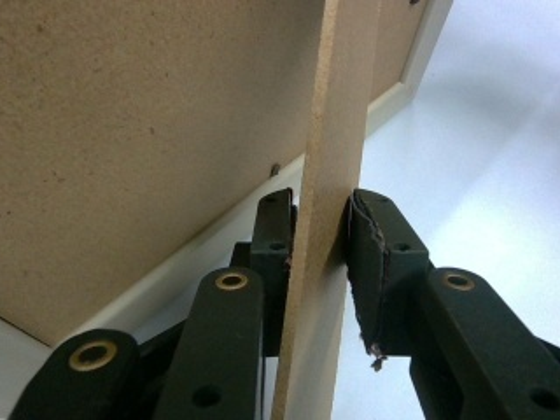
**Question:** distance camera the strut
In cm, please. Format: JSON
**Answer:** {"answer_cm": 7.8}

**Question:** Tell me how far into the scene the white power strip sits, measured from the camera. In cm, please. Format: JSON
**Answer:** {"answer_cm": null}

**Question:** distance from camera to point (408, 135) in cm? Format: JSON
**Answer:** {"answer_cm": 23.2}

